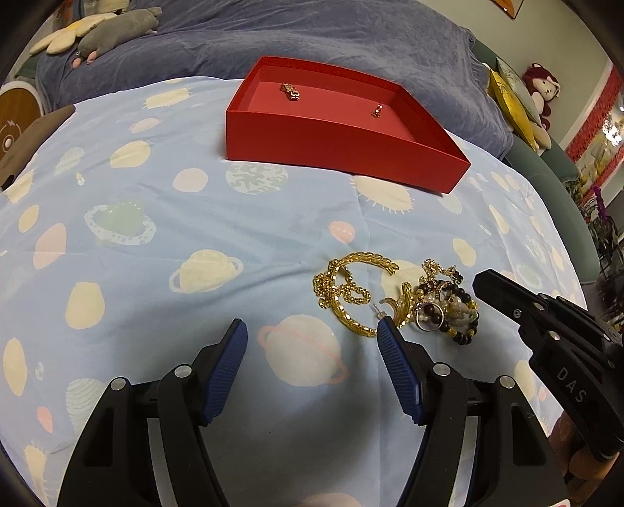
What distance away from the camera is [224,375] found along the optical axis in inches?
3.28

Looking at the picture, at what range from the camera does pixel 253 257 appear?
0.15 m

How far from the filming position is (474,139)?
78.4 centimetres

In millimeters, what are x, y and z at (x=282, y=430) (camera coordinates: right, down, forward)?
(-16, 86, 101)

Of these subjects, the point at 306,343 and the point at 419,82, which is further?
the point at 419,82

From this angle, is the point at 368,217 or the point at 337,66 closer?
the point at 368,217

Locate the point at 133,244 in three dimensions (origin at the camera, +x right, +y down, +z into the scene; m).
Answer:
(-0.120, -0.012, 0.128)

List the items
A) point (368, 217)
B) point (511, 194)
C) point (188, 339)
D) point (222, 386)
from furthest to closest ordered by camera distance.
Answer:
point (511, 194), point (368, 217), point (188, 339), point (222, 386)

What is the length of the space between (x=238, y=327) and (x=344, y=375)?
6.4 cm

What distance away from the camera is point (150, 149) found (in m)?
0.18

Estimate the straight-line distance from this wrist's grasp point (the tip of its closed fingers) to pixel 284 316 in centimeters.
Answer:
1.7

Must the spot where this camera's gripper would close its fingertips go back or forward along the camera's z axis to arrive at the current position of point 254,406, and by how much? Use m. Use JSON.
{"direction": "back", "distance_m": 0.026}

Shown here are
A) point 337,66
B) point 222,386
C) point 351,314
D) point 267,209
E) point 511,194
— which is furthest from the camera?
point 511,194

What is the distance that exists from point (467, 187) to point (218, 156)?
314 millimetres

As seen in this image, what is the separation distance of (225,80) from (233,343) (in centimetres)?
38.7

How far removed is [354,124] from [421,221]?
165mm

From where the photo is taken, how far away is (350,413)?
0.11 metres

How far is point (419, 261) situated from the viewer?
0.18m

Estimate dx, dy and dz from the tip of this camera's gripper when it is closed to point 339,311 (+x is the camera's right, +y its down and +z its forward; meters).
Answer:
(0.016, -0.006, 0.008)

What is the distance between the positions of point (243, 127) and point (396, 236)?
15.1 cm

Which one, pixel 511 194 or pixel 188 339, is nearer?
pixel 188 339

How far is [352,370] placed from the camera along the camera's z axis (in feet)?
0.41

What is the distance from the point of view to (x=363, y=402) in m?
0.12

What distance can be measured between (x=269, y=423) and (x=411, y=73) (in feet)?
3.57

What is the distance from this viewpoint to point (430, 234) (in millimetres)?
202

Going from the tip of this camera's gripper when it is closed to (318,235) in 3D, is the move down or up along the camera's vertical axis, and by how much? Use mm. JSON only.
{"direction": "up", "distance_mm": 53}

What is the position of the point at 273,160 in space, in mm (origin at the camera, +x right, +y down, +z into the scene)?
(-35, -88, 195)
